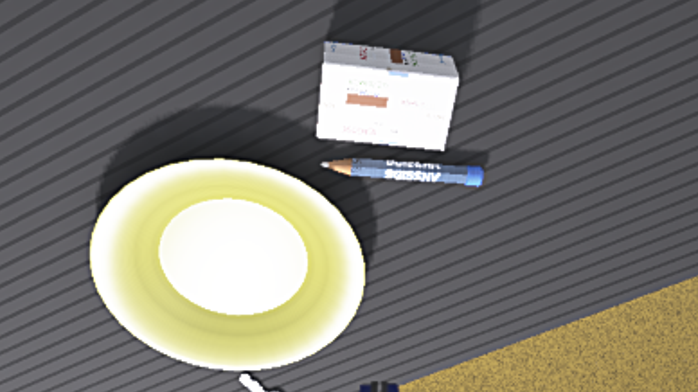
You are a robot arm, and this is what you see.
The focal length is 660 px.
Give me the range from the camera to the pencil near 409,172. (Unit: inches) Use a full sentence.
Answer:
The scene depth at the pencil near 409,172 is 13.7 in.
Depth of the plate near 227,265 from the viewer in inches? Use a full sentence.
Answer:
The camera sees the plate near 227,265 at a depth of 15.3 in.
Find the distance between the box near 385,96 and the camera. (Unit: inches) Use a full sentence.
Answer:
The photo places the box near 385,96 at a depth of 12.0 in.
